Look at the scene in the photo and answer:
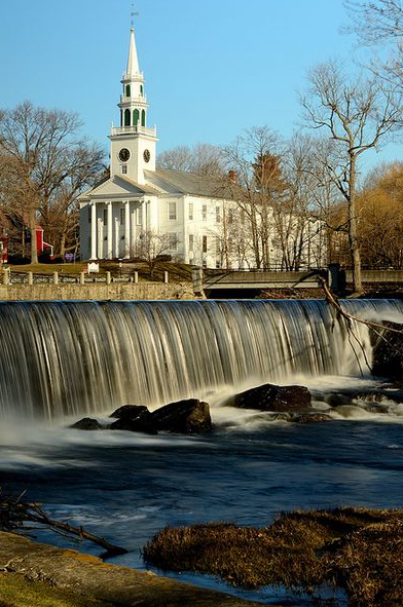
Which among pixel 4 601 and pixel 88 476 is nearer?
pixel 4 601

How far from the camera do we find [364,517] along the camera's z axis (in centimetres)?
987

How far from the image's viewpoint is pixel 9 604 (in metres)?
5.69

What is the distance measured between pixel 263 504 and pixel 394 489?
2.25m

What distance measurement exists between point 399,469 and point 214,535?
6.43 metres

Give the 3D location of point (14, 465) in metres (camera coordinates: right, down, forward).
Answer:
(-2.89, 2.52, 14.43)

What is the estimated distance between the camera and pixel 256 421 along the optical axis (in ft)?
65.2

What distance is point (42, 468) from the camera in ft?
46.8

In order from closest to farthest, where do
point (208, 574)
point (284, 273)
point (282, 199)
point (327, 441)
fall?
point (208, 574) → point (327, 441) → point (284, 273) → point (282, 199)

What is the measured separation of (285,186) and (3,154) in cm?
1997

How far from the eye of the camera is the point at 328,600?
7241 mm

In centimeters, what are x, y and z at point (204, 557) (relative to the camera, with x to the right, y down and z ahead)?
(2, 229, 838)

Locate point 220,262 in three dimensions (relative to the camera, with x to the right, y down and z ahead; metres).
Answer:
(1.57, -3.39, 75.98)

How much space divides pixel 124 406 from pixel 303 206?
4569 centimetres

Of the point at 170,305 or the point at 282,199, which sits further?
the point at 282,199

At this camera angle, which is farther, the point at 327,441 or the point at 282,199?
the point at 282,199

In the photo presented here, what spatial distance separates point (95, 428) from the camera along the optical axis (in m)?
18.3

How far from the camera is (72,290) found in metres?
42.5

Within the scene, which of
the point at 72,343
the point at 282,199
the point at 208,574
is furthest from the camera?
the point at 282,199

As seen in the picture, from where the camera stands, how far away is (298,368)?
27019 millimetres

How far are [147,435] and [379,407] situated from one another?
6491 mm

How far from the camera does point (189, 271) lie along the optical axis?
215 ft

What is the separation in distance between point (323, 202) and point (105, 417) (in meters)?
48.4
